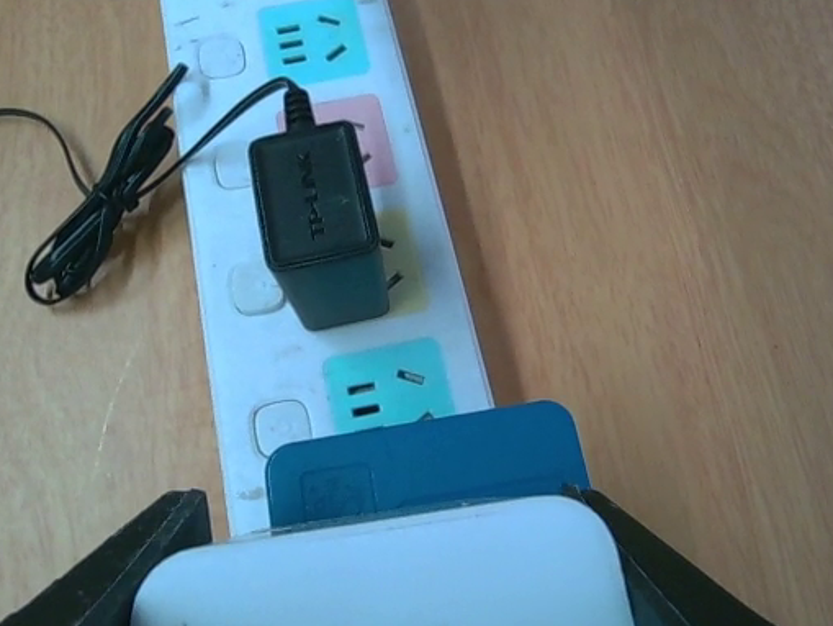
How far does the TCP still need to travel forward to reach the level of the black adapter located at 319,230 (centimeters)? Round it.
It's 6 cm.
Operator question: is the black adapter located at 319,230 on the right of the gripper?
no
